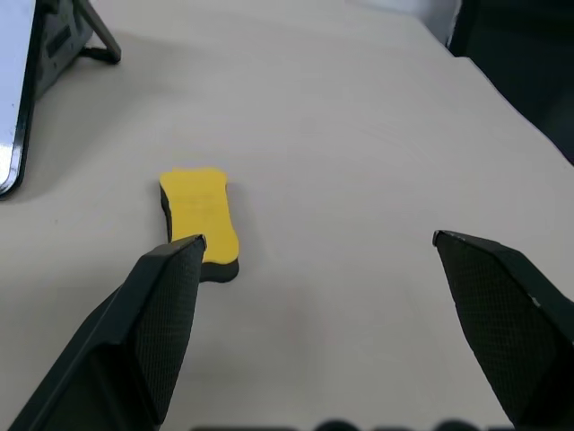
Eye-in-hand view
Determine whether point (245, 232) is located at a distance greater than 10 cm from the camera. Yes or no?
yes

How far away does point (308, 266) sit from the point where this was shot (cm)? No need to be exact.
Approximately 18 cm.

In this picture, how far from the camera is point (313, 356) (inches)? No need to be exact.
Its depth is about 6 in.

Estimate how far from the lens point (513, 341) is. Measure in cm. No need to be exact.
Estimated at 7 cm.

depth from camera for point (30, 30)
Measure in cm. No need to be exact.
It's roughly 19 cm from the lens.

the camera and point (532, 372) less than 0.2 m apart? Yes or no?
yes

